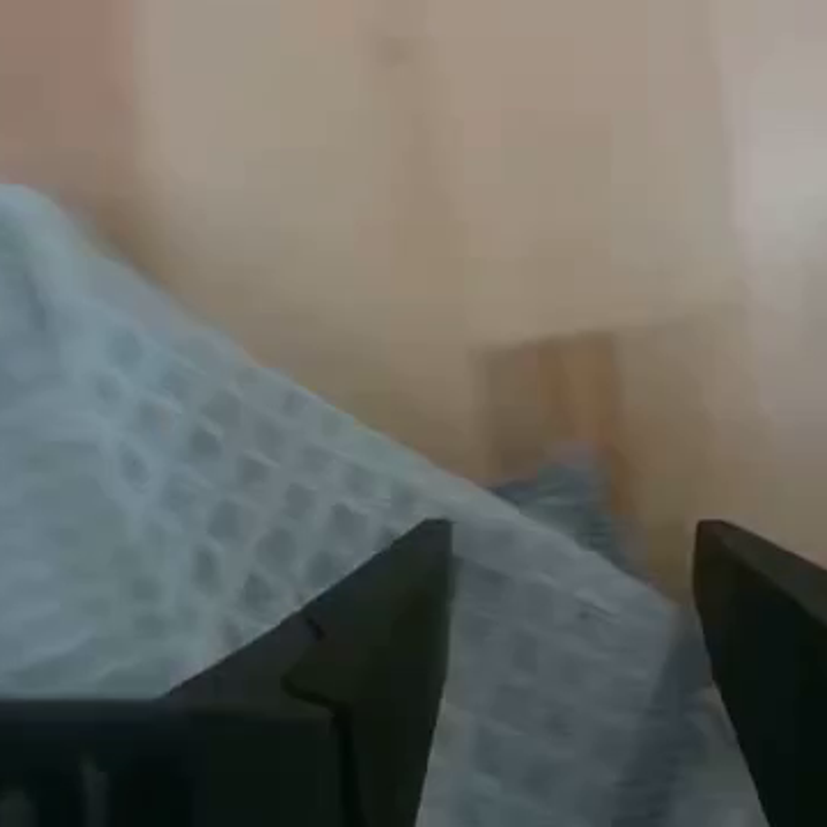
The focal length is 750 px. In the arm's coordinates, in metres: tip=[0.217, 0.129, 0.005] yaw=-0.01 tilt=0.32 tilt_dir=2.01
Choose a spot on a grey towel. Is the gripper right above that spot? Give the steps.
Grey towel: pixel (524, 577)
Spot straight below the gripper: (576, 545)
Error right in the image ≈ -0.007 m
Error up in the image ≈ -0.005 m
Image right, in the arm's axes = (cos(yaw), sin(yaw)) = (cos(-0.01), sin(-0.01)) = (1.000, -0.010)
Image up, in the arm's axes = (-sin(yaw), cos(yaw)) = (0.010, 1.000)
Move = error right · image right + error up · image up = -0.007 · (1.000, -0.010) + (-0.005) · (0.010, 1.000) = (-0.007, -0.005) m
New position = tip + move = (0.217, 0.129) + (-0.007, -0.005) = (0.210, 0.124) m
Length of the move = √((-0.007)² + (-0.005)²) = 0.009 m
Lined up (within 0.02 m)? 0.009 < 0.02, so yes
